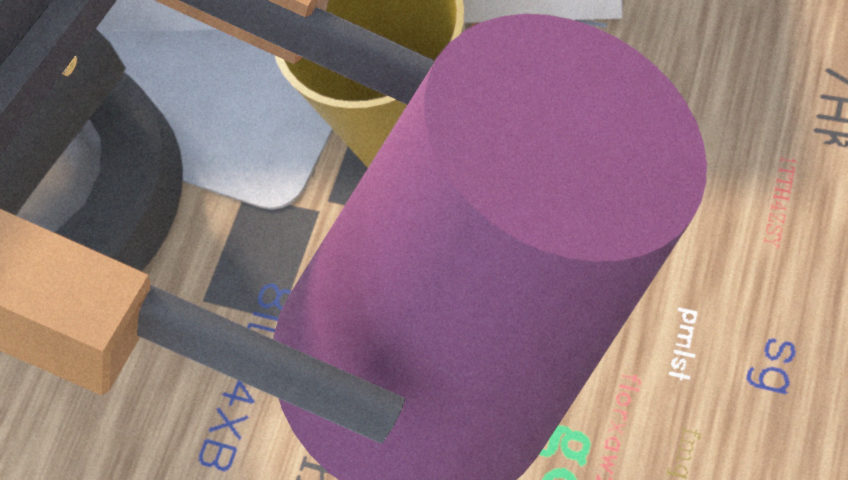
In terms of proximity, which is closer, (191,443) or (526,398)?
(526,398)

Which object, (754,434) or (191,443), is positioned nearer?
(754,434)

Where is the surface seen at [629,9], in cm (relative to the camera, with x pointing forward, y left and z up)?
(54.1, -10.4, 11.6)

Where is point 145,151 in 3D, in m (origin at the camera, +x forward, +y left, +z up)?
(0.517, 0.134, 0.043)

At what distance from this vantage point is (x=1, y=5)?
193mm

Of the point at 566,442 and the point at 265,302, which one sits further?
the point at 265,302

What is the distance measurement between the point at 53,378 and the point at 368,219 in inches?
14.88

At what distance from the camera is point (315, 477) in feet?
1.564

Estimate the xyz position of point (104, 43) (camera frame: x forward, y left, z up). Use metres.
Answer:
(0.459, 0.136, 0.084)

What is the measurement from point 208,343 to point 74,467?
34.9 centimetres

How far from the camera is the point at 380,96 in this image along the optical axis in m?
0.544

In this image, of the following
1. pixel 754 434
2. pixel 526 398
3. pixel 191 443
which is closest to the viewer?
pixel 526 398

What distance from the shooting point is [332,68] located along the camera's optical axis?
0.237m

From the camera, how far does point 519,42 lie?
183 mm

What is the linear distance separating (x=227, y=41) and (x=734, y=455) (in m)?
0.333

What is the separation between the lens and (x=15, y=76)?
20.2 cm

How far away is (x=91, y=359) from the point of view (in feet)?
0.593

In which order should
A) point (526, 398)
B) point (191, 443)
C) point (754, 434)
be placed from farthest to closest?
1. point (191, 443)
2. point (754, 434)
3. point (526, 398)

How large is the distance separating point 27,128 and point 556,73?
322 millimetres

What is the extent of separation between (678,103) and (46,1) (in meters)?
0.123

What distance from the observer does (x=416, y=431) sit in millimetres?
210

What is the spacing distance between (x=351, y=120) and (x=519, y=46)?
275 mm

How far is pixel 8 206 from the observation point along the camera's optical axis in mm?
457
